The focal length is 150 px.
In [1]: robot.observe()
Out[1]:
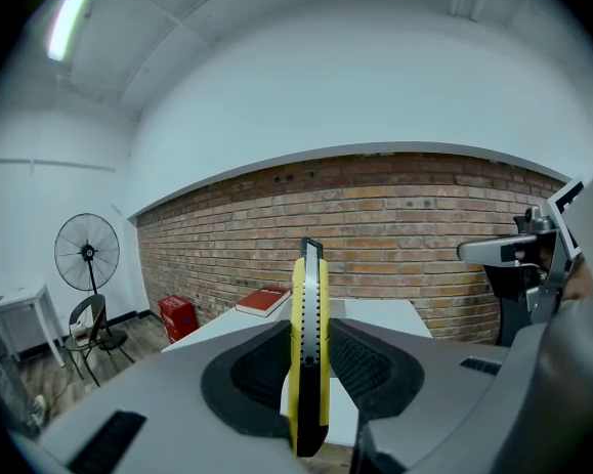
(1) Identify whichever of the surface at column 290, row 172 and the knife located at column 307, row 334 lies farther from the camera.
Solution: The surface at column 290, row 172.
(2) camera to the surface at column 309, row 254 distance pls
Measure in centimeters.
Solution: 12.2 cm.
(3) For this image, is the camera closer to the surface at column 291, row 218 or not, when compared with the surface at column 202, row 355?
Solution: Nope.
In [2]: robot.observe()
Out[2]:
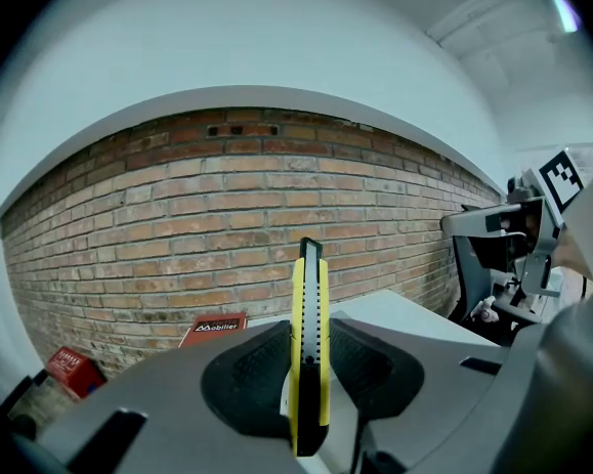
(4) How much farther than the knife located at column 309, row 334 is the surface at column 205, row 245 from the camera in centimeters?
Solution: 33.1 cm.
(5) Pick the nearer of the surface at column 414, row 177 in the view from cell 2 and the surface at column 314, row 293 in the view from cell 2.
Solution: The surface at column 314, row 293 in the view from cell 2.
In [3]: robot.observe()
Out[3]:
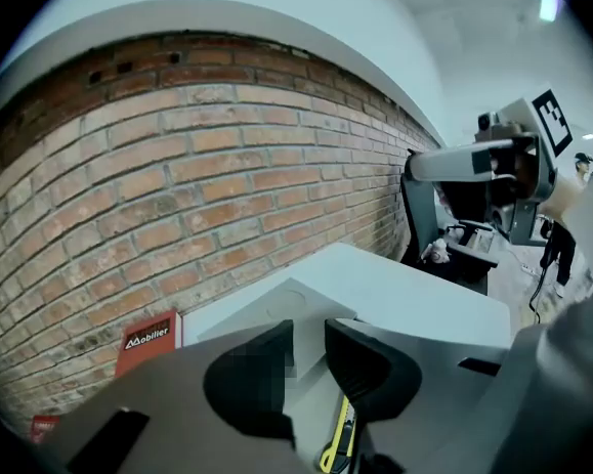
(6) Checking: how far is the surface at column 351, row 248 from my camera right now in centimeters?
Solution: 54.8 cm.
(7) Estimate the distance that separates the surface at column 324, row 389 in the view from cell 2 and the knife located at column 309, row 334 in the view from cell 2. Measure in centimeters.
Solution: 3.9 cm.
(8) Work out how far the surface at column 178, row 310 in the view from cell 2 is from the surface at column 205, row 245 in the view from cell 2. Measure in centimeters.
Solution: 24.4 cm.
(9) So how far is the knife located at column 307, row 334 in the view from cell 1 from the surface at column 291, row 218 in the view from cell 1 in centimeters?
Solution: 69.9 cm.
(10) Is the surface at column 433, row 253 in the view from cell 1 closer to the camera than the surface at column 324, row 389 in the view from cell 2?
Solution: Nope.
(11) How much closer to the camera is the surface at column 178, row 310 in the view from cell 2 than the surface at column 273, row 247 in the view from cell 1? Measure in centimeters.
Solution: 40.4 cm.
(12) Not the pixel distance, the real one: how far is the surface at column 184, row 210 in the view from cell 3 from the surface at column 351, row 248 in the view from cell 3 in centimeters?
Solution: 52.2 cm.
